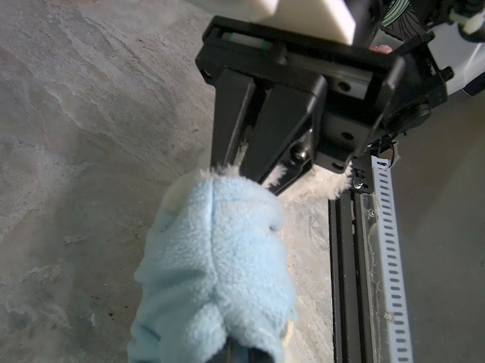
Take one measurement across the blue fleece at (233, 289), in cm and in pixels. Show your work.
Real size ≈ 6.5 cm
Edges: (142, 289), (294, 289)
Apparent size = 294 - 142 = 152 px
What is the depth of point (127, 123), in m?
0.30
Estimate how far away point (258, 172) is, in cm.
11.0
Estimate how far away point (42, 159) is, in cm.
26.0
